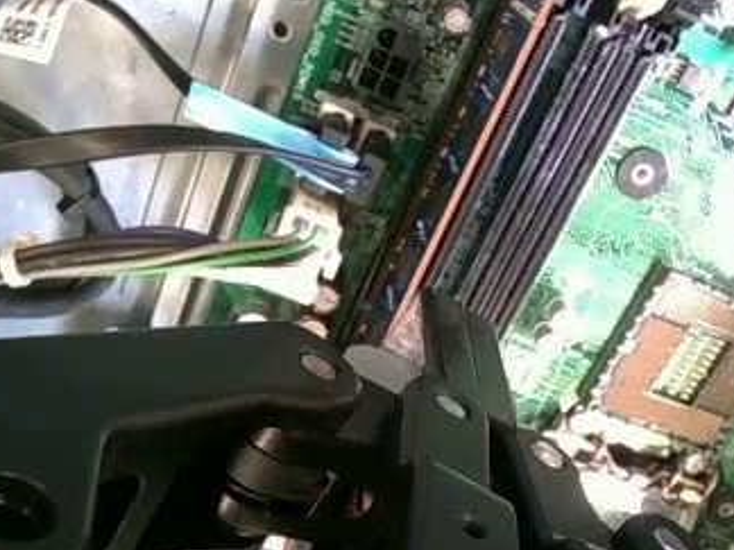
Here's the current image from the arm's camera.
[request] I want to know how far the point at 123,284 is from the camera.
Options: 4.2 inches | 8.9 inches
[reply] 8.9 inches
[request] Check which of the point at 229,442 and the point at 159,41 is farther from the camera.
Options: the point at 229,442 | the point at 159,41
[reply] the point at 159,41
[request] Is the gap between the camera and the point at 587,424 smaller than 4 inches?
Options: No | Yes
[reply] No
[request] Checking: how far is the point at 173,349 from my camera right now?
Options: 3.9 inches | 7.5 inches
[reply] 3.9 inches
[request] Tell me how far into the scene the point at 37,89 sits, measured from the camera.
Options: 1.9 inches | 4.0 inches | 0.9 inches | 8.2 inches
[reply] 8.2 inches
